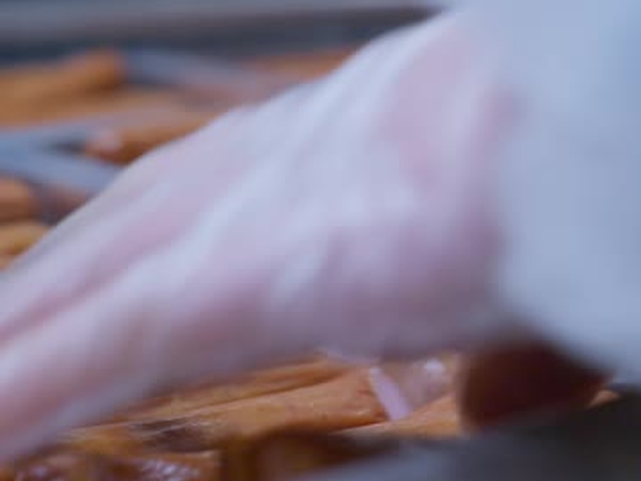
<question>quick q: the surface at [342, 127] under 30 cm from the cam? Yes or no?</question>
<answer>no</answer>
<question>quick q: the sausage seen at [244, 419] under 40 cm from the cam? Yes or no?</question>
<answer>no</answer>
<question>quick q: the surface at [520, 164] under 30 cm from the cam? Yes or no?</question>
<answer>no</answer>
